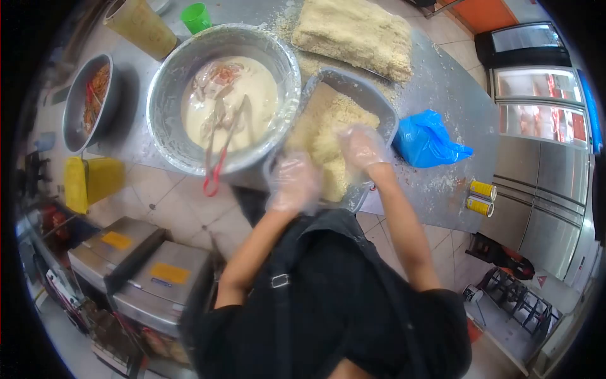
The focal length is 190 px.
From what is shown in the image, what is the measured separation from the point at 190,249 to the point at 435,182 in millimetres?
1552

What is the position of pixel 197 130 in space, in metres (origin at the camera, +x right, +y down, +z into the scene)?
(-0.328, -0.188, 0.456)

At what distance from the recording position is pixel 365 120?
514 millimetres

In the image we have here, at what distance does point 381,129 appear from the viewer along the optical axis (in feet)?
1.637

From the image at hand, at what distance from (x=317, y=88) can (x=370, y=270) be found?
17.69 inches

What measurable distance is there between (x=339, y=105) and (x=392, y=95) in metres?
0.205

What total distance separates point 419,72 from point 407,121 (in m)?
0.263

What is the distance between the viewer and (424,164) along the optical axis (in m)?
0.535

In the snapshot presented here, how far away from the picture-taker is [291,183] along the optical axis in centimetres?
36.8

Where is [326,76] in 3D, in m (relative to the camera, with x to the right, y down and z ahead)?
(0.034, -0.299, 0.413)

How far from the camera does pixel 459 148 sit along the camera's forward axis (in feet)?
1.563

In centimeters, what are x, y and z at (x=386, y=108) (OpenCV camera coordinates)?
(19.3, -23.4, 45.1)

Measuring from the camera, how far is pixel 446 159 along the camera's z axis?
0.472 m

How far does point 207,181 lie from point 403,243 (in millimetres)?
411

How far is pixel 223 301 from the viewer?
0.284 m

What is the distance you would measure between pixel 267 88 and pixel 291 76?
0.358 ft

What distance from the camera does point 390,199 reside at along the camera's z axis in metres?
0.345

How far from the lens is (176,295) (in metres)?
0.750
